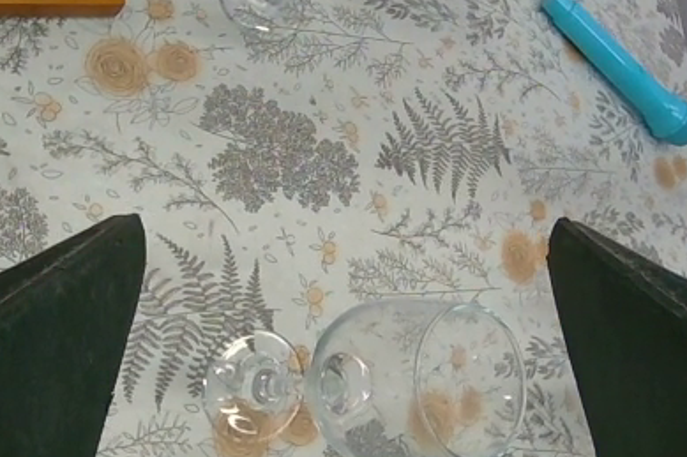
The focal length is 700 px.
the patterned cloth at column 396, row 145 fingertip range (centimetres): 41.0
